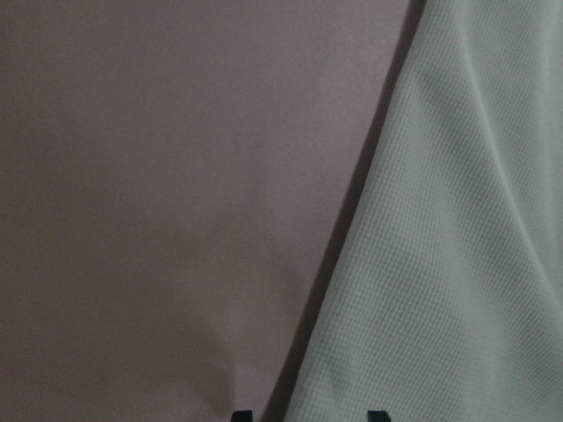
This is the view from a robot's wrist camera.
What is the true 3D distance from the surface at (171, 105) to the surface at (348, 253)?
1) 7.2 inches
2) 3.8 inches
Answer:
2) 3.8 inches
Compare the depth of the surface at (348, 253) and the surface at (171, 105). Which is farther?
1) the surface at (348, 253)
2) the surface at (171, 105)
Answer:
1) the surface at (348, 253)
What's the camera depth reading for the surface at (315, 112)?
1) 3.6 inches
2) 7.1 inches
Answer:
2) 7.1 inches
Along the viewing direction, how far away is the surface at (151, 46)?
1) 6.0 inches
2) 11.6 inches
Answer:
1) 6.0 inches
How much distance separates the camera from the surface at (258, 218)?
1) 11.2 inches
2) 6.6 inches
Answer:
2) 6.6 inches
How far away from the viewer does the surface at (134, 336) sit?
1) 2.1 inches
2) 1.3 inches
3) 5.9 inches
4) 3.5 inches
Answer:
3) 5.9 inches
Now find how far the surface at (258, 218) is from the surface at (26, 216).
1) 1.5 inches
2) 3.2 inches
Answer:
2) 3.2 inches
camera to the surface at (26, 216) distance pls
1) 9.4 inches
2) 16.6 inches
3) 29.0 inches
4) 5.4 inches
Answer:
4) 5.4 inches
